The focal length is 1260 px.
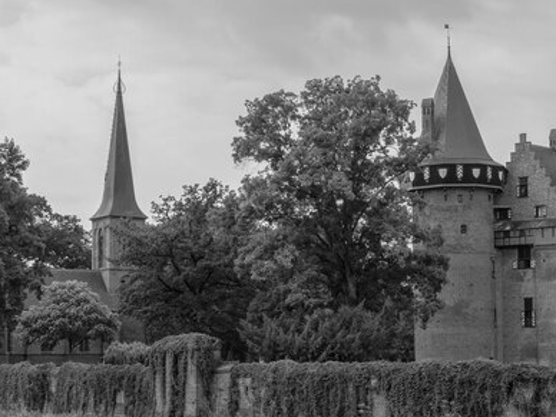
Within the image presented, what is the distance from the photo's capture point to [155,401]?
3277 cm

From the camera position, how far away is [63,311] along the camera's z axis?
235 ft

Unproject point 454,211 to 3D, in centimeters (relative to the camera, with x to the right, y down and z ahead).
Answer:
(983, 16, 7003)

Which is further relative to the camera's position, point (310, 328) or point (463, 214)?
point (463, 214)

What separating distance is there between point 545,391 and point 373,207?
2239 cm

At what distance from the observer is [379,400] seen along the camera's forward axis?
26.9m

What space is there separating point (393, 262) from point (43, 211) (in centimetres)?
2151

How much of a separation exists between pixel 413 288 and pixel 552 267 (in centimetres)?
2506

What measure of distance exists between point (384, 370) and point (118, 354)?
84.0 ft

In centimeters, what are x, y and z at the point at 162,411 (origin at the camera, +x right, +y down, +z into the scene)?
(-296, 522, 3217)

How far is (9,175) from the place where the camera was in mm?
57135

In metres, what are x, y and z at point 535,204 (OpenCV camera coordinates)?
(14.83, -0.24, 72.76)

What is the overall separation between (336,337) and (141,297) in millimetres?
21304

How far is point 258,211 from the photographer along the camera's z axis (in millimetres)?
47799

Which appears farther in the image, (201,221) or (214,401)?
(201,221)

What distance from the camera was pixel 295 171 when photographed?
47.2 metres

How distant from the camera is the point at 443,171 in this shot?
226 ft

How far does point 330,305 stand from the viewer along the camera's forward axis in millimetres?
45858

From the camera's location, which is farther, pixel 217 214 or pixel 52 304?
pixel 52 304

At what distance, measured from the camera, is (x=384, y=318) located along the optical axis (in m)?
43.0

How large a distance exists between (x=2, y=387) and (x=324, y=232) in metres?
14.3

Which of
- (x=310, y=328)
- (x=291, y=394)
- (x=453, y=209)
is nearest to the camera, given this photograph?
(x=291, y=394)

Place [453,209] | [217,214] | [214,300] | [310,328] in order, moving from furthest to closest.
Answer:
[453,209] → [214,300] → [217,214] → [310,328]
